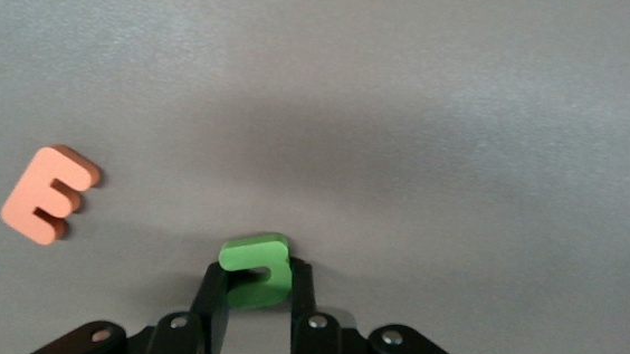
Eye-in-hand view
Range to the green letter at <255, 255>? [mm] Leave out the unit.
150
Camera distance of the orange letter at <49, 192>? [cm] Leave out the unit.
14.5
